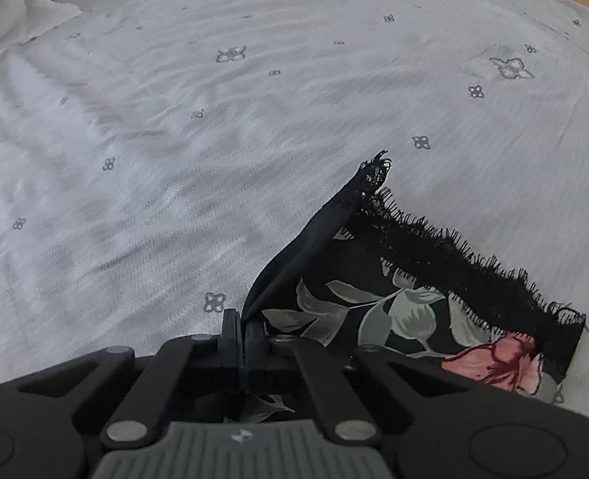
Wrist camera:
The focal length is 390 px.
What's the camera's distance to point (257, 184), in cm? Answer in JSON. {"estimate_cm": 23.2}
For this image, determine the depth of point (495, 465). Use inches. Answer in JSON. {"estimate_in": 1.8}
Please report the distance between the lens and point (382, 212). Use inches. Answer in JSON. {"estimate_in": 8.2}
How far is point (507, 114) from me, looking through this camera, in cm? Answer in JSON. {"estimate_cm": 25.0}
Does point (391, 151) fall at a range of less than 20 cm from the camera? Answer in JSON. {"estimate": false}
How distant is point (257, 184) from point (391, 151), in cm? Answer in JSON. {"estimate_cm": 8.7}
